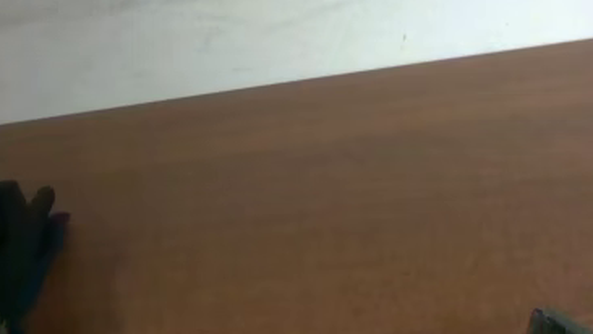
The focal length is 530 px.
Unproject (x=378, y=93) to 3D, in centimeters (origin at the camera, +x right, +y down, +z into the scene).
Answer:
(8.8, -8.0, 57.1)

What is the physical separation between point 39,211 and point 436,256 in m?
0.296

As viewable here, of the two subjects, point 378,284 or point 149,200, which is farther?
point 149,200

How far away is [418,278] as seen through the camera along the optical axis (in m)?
0.335

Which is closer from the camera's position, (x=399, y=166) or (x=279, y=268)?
(x=279, y=268)

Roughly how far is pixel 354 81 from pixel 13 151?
1.276ft

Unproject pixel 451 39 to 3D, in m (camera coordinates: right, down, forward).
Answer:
(0.178, -0.147, 0.612)

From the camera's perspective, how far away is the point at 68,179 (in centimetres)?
49.9

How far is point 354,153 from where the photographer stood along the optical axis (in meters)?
0.473

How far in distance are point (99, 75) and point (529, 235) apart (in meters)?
0.489

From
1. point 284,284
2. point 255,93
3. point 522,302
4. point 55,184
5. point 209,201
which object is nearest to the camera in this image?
point 522,302

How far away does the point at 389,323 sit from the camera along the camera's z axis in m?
0.308

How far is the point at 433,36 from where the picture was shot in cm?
60.8

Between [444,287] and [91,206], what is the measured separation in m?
0.299

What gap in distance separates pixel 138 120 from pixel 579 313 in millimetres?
465

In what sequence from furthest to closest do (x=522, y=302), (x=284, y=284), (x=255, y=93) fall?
(x=255, y=93), (x=284, y=284), (x=522, y=302)

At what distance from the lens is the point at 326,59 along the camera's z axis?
61.5cm

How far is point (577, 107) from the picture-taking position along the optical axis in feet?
1.607

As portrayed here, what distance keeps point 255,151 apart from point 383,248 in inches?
7.05

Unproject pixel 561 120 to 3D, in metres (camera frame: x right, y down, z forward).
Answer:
(0.235, -0.041, 0.474)

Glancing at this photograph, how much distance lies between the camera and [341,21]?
1.949 ft

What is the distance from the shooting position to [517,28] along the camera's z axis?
1.998 feet
